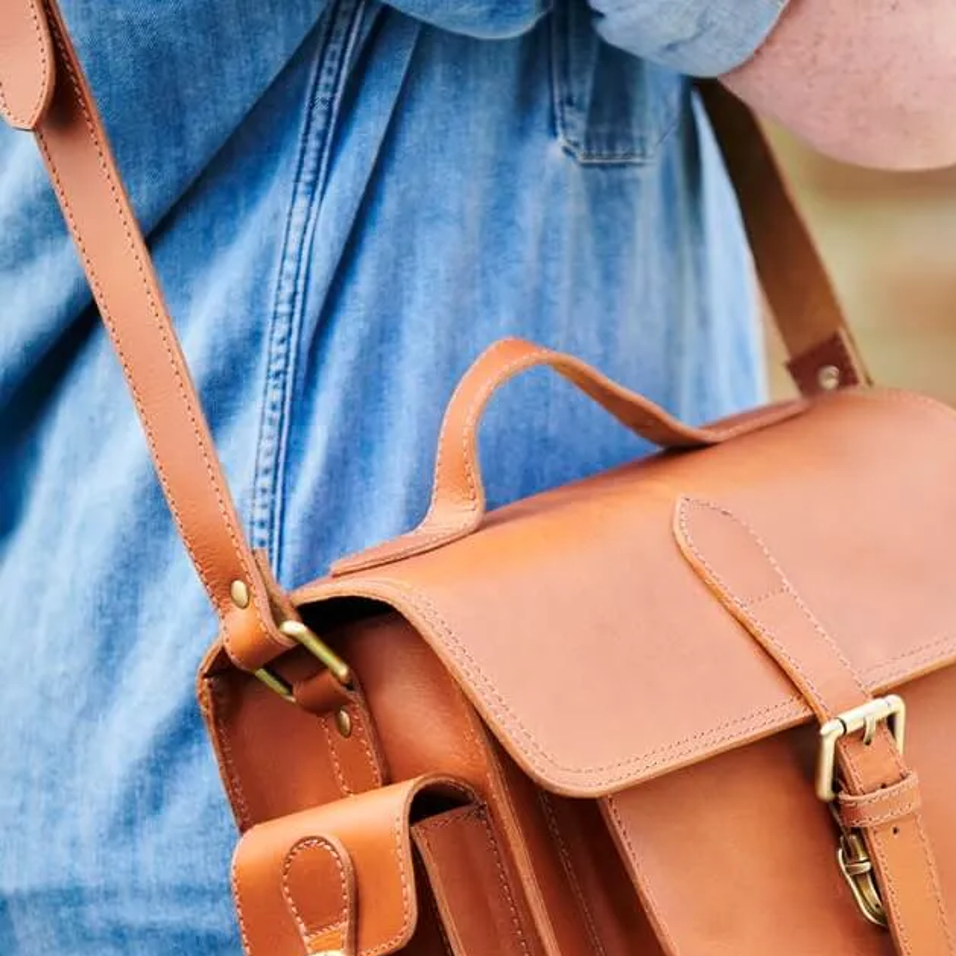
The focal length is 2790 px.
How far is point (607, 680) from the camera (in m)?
0.959
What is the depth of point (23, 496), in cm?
106.8
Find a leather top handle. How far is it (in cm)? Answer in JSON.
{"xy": [465, 429], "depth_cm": 97.3}
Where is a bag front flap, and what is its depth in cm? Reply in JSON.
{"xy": [669, 646], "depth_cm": 97.7}
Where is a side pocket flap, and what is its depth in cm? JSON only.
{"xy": [336, 873], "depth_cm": 91.9}
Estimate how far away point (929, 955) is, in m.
0.996
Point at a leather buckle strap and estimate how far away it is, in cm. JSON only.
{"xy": [857, 757], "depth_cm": 99.1}
